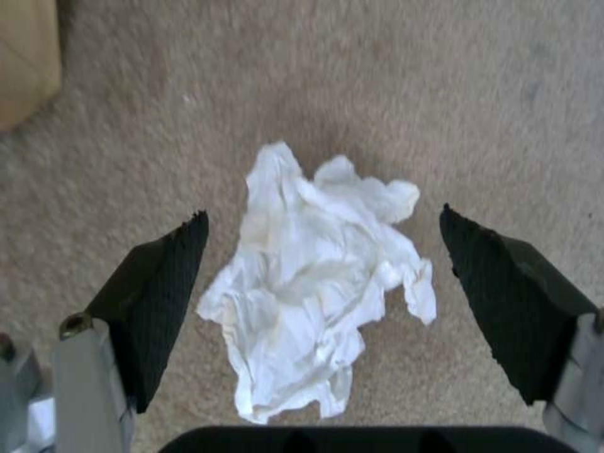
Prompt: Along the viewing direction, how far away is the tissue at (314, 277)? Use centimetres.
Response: approximately 12.7 cm

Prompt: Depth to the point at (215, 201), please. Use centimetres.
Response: approximately 14.3 cm

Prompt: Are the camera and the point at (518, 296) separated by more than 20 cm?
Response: no

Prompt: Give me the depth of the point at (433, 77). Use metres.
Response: approximately 0.164 m

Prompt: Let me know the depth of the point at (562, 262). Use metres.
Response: approximately 0.178 m

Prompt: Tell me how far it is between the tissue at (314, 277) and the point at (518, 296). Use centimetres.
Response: approximately 6.9 cm

